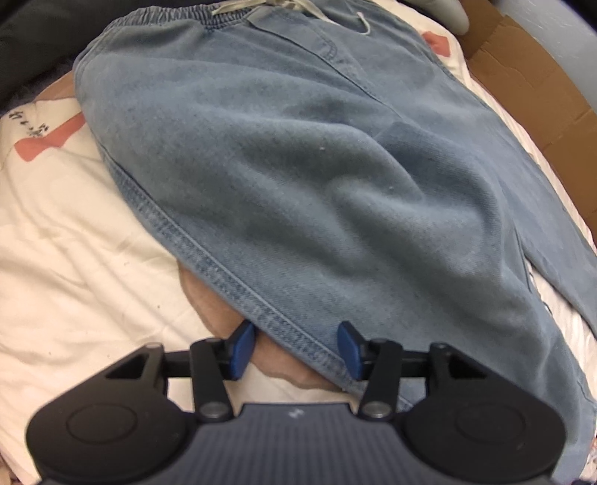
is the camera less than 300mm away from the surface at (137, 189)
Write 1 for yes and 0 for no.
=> 1
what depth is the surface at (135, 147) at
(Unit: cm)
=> 13.4
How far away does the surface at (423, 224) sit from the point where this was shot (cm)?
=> 14.1
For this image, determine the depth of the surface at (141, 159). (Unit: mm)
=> 136
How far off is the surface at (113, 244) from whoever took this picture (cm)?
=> 13.5
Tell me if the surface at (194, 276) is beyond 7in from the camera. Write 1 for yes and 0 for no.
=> 0
